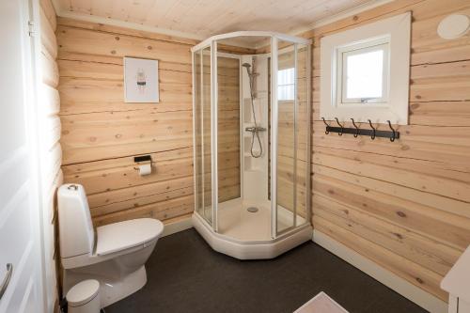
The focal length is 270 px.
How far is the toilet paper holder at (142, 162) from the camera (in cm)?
288.7
